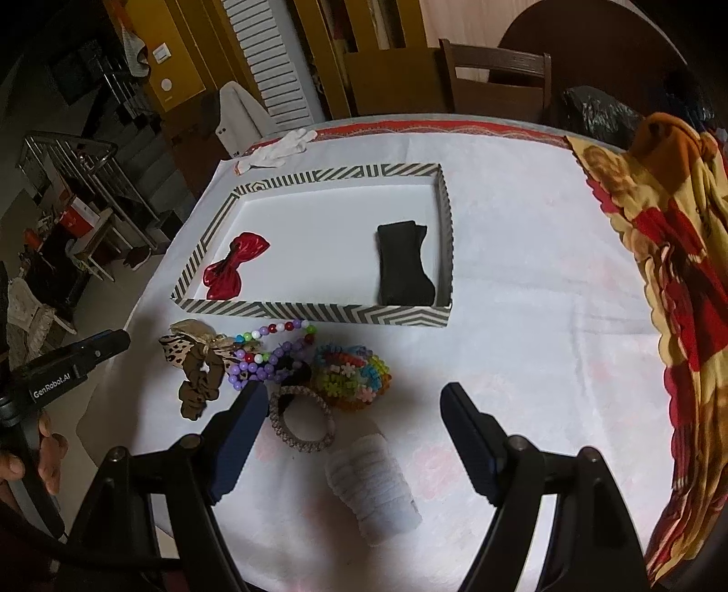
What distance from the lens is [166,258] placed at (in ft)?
1.38

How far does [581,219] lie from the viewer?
276mm

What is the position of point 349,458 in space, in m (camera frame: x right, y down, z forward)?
(-0.001, 0.101, 0.173)

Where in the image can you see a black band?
(404,269)

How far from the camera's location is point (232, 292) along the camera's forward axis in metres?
0.32

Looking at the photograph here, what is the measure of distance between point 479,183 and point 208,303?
394 millimetres

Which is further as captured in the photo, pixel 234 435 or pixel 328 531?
pixel 328 531

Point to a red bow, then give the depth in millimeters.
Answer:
(233, 265), 341 millimeters

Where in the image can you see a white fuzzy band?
(373, 485)

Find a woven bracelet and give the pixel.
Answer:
(302,418)

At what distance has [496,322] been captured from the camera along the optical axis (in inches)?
9.41

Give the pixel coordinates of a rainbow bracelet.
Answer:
[352, 371]

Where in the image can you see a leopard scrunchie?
(199, 370)

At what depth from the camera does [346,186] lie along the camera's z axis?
1.255 feet

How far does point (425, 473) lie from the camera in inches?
7.43

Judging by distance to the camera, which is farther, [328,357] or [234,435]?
[328,357]

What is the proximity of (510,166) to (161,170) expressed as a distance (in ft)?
9.43

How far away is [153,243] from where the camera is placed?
189.2 cm

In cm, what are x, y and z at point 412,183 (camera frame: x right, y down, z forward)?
(8.5, -18.0, 35.7)

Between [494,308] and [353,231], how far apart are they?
0.619 feet

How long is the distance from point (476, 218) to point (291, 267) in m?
0.24

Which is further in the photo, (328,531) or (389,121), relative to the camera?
(389,121)

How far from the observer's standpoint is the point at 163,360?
0.30m
